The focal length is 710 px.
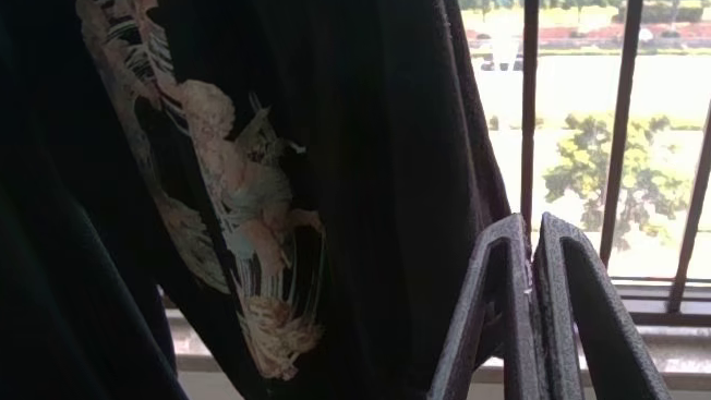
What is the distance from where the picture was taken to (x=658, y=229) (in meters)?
1.060

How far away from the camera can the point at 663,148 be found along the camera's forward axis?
969 millimetres

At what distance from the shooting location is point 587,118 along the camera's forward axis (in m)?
0.965

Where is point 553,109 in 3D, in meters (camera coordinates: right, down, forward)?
(0.275, -0.127, 0.971)

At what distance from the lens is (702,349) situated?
3.571ft

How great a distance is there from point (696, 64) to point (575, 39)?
0.536ft

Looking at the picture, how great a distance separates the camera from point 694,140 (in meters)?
0.949

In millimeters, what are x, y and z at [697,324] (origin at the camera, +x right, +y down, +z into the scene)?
(567, 204, 1096)

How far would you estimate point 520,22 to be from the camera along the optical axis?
2.942 ft

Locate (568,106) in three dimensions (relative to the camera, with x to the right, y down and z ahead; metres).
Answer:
(0.294, -0.131, 0.960)

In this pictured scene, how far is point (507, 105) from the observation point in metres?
0.978

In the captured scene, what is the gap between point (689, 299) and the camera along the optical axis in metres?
1.106

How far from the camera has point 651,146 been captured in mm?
970
